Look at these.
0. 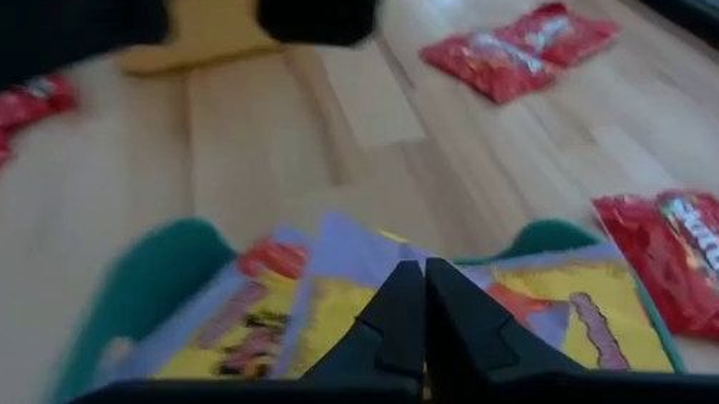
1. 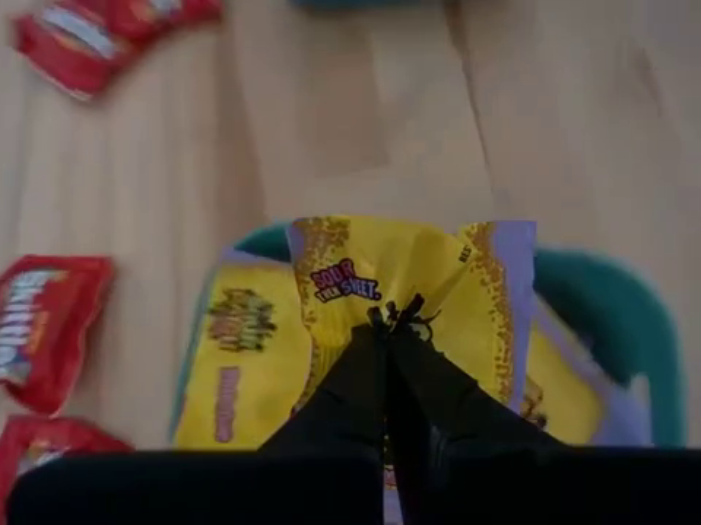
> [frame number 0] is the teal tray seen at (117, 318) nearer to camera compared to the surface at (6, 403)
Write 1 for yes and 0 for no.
1
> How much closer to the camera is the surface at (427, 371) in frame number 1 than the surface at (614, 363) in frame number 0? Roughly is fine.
35 millimeters
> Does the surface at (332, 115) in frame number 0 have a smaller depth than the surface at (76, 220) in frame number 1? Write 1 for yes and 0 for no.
0
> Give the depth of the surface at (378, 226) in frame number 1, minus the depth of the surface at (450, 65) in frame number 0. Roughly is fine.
-218 millimeters
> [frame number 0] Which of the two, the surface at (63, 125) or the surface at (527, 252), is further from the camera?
The surface at (63, 125)
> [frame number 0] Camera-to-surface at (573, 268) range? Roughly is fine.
About 138 millimeters
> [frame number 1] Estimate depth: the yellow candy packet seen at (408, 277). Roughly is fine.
About 103 millimeters
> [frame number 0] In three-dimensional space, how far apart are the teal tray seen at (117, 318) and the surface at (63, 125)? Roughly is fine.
About 199 millimeters
